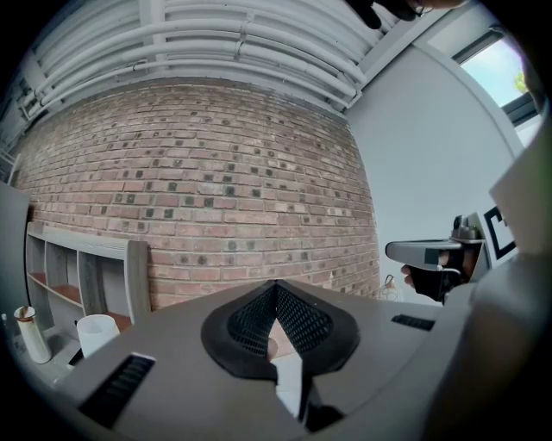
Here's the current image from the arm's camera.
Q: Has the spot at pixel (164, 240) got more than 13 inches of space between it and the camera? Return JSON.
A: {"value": true}
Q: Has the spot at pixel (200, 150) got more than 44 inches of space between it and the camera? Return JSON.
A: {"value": false}
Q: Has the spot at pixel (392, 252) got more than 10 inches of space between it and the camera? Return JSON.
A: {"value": false}
